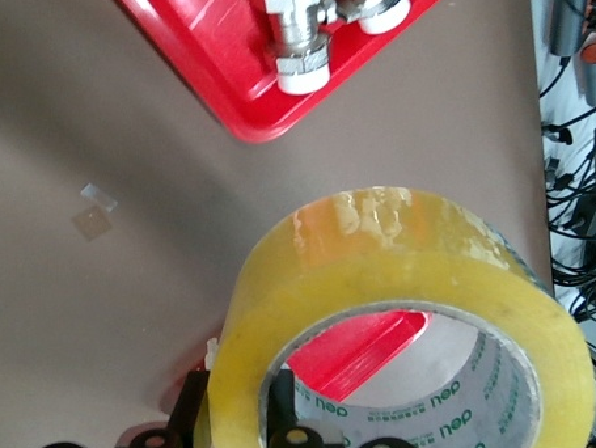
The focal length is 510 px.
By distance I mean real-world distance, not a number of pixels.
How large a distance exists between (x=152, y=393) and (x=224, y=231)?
234 millimetres

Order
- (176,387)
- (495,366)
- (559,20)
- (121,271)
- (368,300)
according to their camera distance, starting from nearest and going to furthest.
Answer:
(368,300) → (495,366) → (121,271) → (559,20) → (176,387)

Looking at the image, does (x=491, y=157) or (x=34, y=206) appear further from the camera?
(x=491, y=157)

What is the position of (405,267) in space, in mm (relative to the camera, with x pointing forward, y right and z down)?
(120, 25, 10)

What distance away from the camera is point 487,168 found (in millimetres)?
661

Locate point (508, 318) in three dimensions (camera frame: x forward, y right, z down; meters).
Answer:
(0.126, 0.051, 0.023)

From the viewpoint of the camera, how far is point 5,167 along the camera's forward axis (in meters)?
0.34

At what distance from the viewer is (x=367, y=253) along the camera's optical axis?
12.0 cm

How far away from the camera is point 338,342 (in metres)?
0.70

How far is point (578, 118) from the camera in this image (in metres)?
0.70

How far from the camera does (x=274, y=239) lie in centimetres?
15.3

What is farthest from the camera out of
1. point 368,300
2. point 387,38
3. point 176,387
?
point 176,387

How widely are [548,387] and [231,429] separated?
0.09 meters

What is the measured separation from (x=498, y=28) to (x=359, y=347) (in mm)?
451

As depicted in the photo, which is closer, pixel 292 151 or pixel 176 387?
pixel 292 151

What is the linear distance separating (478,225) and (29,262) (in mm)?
373

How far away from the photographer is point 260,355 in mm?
134

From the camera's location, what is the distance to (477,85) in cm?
55.2

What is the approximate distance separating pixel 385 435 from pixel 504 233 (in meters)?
0.67

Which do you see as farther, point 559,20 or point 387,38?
point 559,20

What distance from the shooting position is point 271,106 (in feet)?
1.35

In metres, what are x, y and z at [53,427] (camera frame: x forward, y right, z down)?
(0.534, -0.262, 0.218)

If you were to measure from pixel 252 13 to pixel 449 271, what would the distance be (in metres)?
0.31
